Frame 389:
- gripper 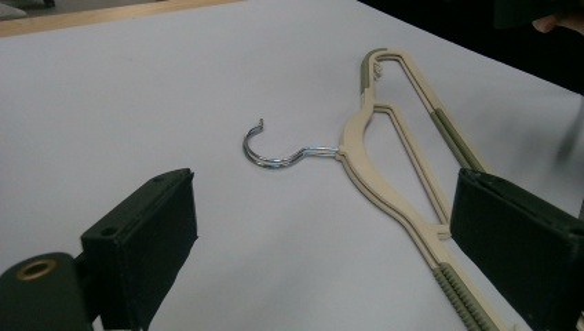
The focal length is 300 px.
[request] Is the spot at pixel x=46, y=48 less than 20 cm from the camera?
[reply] no
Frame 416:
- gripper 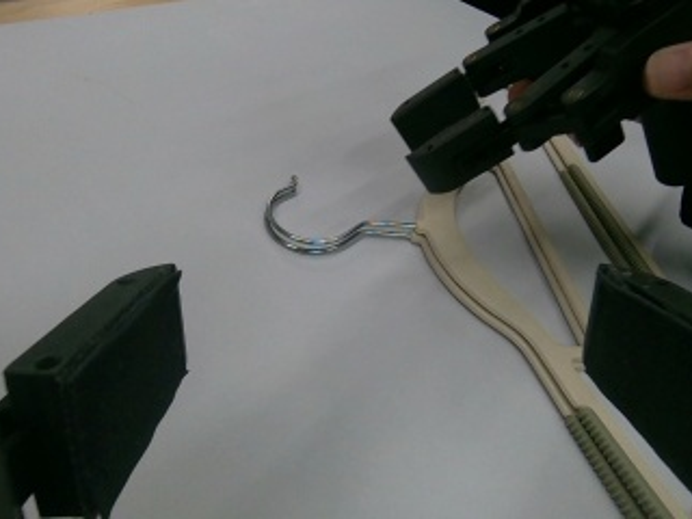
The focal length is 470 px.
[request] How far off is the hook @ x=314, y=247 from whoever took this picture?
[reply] Around 23 cm.
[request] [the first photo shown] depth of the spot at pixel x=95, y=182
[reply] I'd estimate 20 cm.
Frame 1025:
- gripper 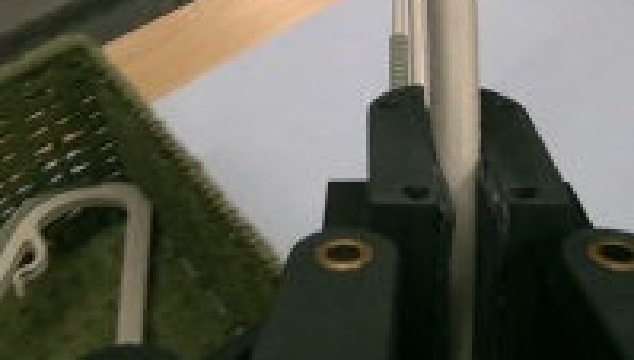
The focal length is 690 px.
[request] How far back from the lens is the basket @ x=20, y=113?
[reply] 33 cm or so.
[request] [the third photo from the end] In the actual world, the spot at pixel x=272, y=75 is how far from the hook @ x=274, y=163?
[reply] It's about 14 cm.
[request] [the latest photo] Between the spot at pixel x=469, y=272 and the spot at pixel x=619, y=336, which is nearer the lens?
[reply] The spot at pixel x=619, y=336 is nearer the lens.
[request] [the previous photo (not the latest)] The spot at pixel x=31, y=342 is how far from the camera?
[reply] About 17 cm.
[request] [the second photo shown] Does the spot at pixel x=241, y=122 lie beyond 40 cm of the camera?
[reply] no
